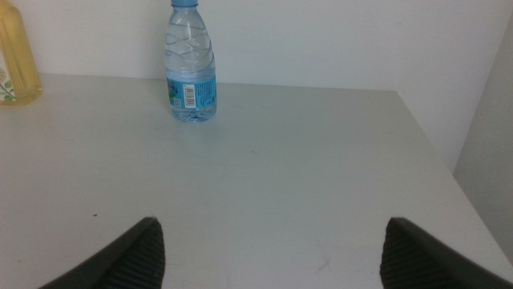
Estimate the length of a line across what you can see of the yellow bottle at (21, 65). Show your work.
Physical span ≈ 13.0 cm
Edges: (21, 18), (21, 105)
Span in the image = 105 − 18 = 87 px
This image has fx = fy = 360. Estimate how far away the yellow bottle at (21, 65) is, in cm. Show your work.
Distance = focal length × physical span / span in the image = 360 × 13.0 / 87 = 53.8 cm
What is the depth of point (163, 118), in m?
0.53
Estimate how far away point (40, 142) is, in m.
0.46
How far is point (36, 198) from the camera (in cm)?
36.7
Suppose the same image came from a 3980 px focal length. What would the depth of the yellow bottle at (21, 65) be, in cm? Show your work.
Distance = focal length × physical span / span in the image = 3980 × 13.0 / 87 = 594.7 cm
